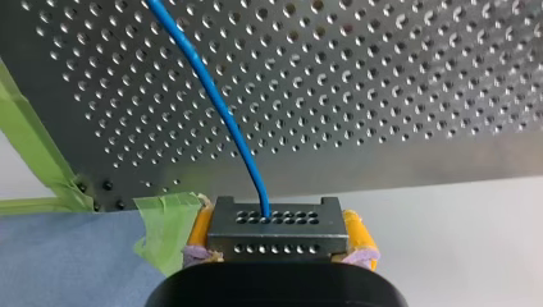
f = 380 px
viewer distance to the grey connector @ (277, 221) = 5 in
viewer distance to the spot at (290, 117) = 13 in
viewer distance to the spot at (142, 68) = 12 in
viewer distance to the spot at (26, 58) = 12 in
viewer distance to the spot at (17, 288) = 22 in
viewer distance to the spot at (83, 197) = 17 in
